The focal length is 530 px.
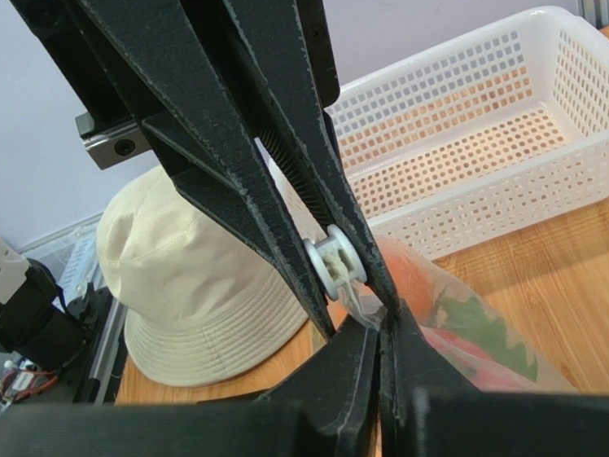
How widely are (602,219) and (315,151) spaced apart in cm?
43.3

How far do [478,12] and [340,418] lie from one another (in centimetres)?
75.8

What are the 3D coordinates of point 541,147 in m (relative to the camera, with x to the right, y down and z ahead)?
(0.260, -0.089, 0.547)

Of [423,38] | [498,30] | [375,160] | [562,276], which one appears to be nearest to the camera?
[562,276]

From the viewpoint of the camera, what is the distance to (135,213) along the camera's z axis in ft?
1.706

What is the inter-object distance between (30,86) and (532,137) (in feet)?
2.203

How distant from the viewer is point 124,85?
0.142 m

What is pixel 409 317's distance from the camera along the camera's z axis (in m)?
0.123

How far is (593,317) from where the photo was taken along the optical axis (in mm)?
391

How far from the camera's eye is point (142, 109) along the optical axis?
14.8cm

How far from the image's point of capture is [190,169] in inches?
6.38

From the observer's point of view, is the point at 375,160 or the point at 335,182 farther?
the point at 375,160

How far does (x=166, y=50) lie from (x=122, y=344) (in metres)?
0.598

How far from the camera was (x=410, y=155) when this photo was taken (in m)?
0.646

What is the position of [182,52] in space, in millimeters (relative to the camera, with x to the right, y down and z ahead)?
(-24, -36, 112)

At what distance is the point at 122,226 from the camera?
0.529 metres

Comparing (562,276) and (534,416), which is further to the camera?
(562,276)

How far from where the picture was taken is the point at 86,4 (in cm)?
10.8

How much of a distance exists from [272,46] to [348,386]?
0.073m

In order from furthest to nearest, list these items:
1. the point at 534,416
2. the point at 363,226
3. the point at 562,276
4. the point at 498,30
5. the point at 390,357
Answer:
the point at 498,30 → the point at 562,276 → the point at 363,226 → the point at 390,357 → the point at 534,416

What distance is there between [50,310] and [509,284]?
1.655 ft

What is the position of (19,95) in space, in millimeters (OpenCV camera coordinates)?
(-387, -182, 789)

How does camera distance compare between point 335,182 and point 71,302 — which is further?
point 71,302
